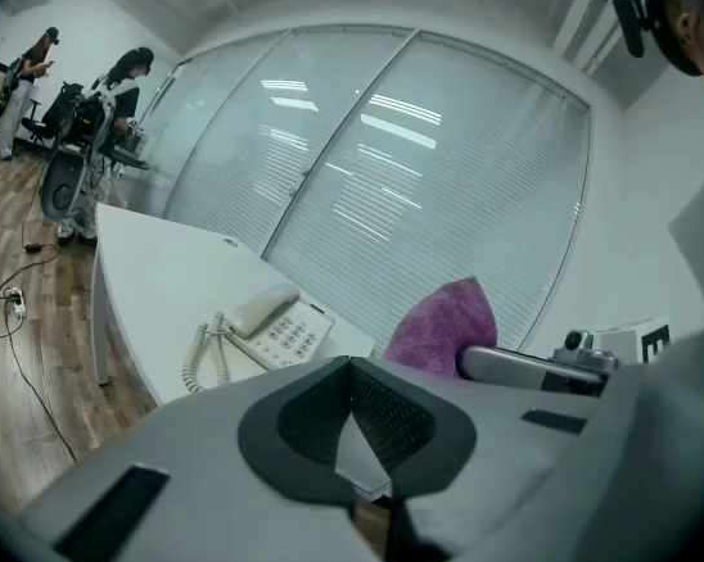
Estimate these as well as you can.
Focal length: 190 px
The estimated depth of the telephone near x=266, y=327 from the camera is 0.349 meters.
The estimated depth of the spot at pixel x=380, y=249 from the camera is 0.712 meters.
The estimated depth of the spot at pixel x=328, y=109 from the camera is 0.736 meters.
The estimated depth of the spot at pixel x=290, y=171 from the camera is 0.784 meters.
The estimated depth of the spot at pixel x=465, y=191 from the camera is 0.625 meters.
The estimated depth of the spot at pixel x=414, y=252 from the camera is 0.683 meters.
